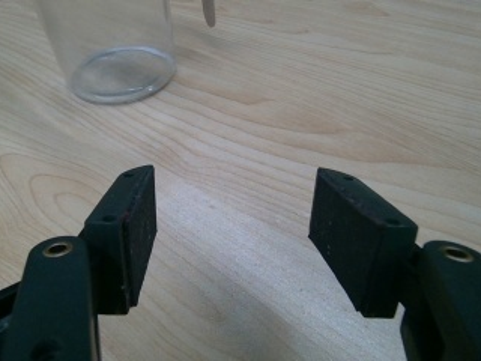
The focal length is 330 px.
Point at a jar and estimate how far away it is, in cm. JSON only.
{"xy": [110, 51], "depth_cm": 18.0}
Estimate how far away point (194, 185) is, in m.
0.169
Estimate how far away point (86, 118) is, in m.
0.207
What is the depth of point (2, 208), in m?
0.165
